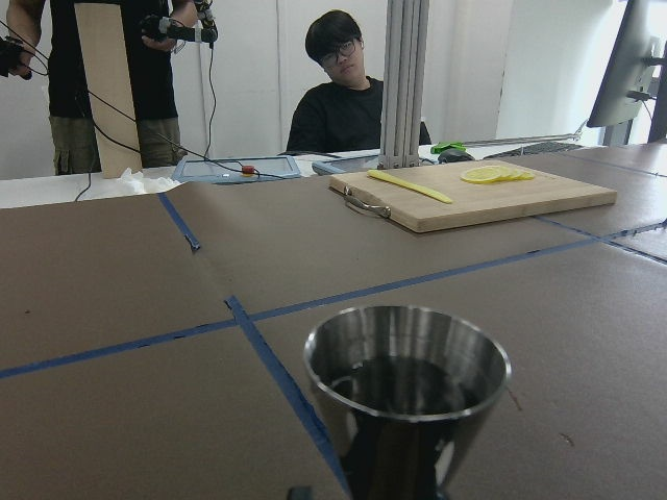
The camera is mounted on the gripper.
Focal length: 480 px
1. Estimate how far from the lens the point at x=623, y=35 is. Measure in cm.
108.2 cm or so.
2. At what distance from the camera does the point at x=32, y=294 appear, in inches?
I'd say 15.7 in.
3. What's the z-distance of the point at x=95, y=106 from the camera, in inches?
45.0 in.
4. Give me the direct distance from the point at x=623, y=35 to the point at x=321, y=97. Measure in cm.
~100.1 cm
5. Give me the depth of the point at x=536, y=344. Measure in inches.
The point at x=536, y=344 sits about 13.2 in away.
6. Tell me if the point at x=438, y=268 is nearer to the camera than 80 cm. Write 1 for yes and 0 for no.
1
